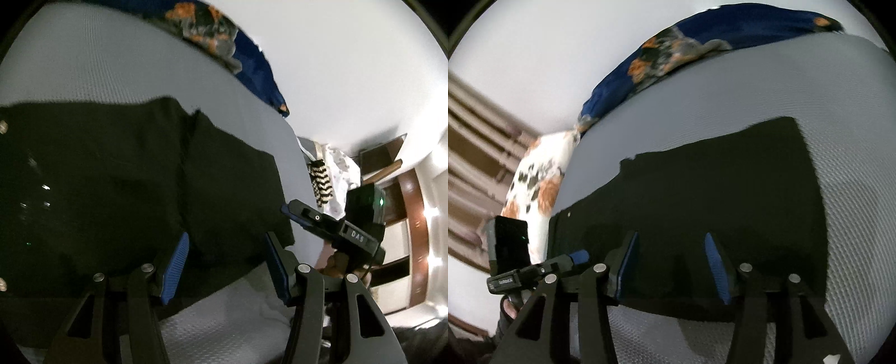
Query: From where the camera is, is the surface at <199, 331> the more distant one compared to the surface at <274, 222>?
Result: No.
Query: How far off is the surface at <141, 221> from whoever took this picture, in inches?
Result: 5.5 inches.
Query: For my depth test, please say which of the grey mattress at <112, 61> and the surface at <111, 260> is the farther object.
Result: The grey mattress at <112, 61>.
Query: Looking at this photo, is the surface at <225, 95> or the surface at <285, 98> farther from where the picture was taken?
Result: The surface at <285, 98>.
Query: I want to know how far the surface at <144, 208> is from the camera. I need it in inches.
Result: 5.7 inches.
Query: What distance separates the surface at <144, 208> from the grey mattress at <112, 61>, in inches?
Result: 9.0 inches.
